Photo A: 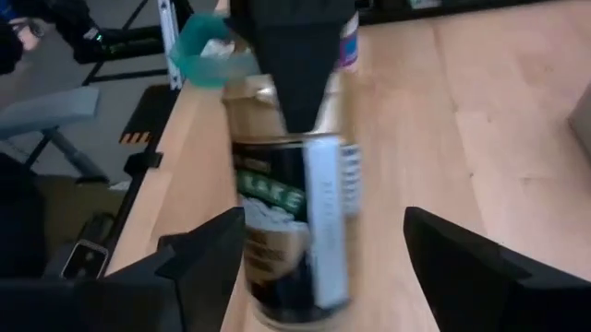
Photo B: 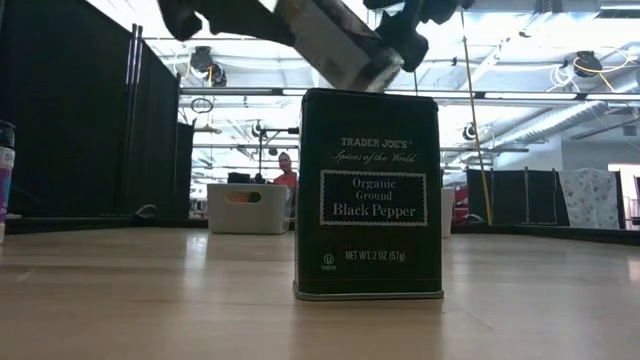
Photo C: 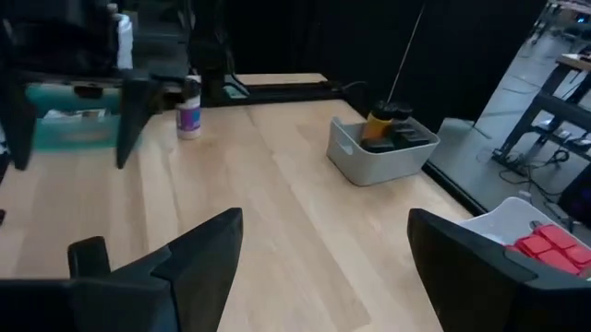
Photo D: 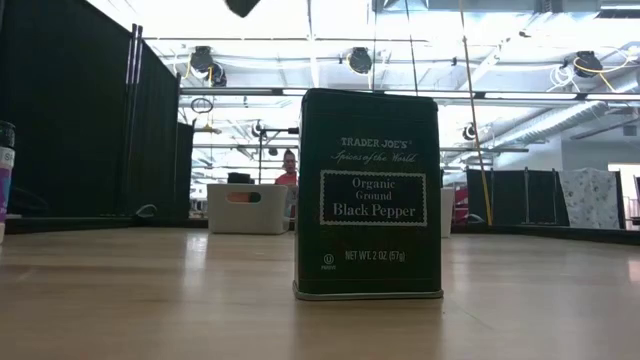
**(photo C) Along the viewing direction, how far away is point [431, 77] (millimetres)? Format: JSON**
{"value_mm": 1839}

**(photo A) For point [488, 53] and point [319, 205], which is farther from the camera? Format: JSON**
{"value": "point [488, 53]"}

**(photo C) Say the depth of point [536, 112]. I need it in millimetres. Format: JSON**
{"value_mm": 2444}

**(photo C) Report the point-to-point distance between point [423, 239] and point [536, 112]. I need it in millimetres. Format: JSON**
{"value_mm": 3077}

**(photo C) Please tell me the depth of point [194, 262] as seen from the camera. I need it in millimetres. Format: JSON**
{"value_mm": 66}

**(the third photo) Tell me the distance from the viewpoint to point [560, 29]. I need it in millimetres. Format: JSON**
{"value_mm": 4147}

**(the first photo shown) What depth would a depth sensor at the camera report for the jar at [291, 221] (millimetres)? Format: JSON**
{"value_mm": 119}

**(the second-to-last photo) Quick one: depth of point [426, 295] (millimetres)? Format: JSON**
{"value_mm": 404}

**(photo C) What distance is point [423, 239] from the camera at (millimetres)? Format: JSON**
{"value_mm": 93}

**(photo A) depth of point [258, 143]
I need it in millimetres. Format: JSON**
{"value_mm": 111}

